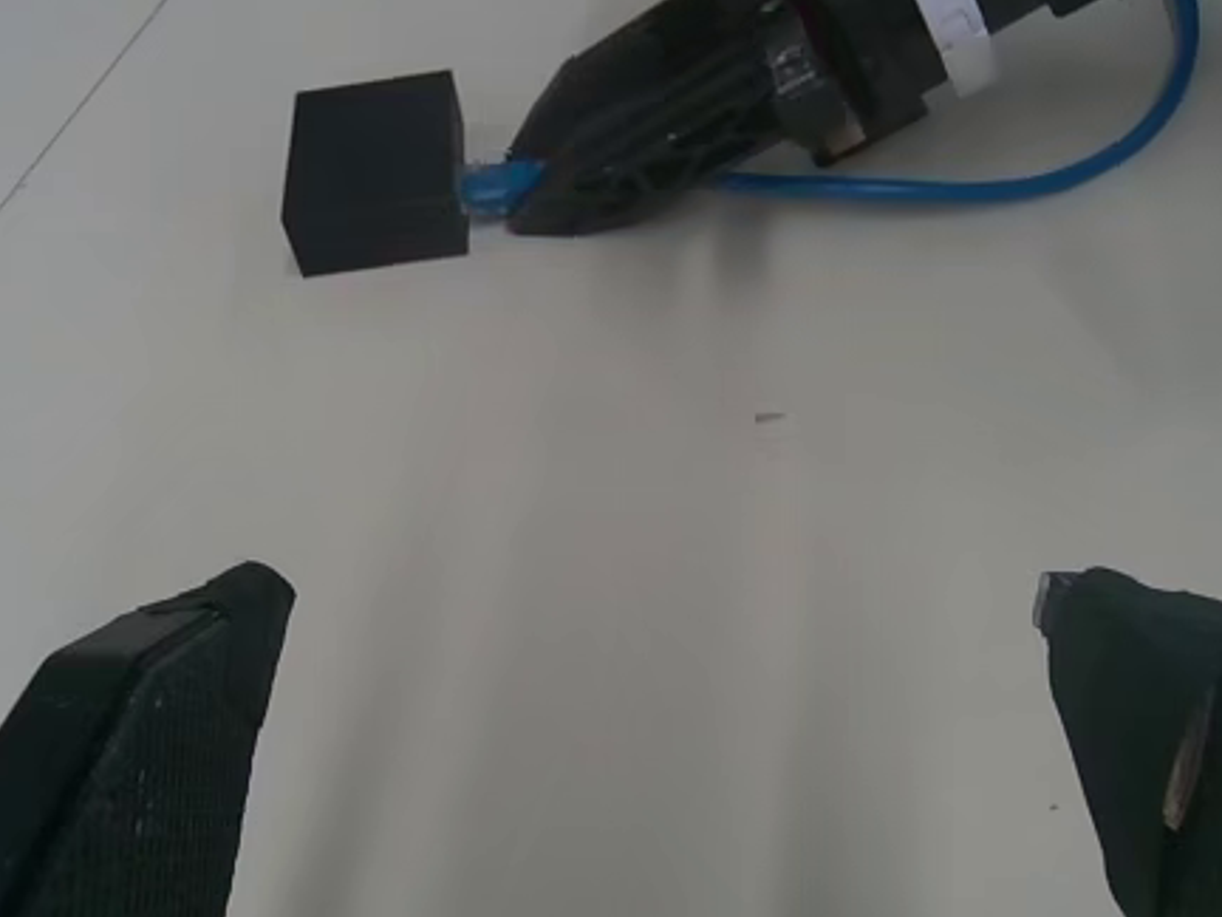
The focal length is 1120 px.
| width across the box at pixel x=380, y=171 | 5 centimetres. |
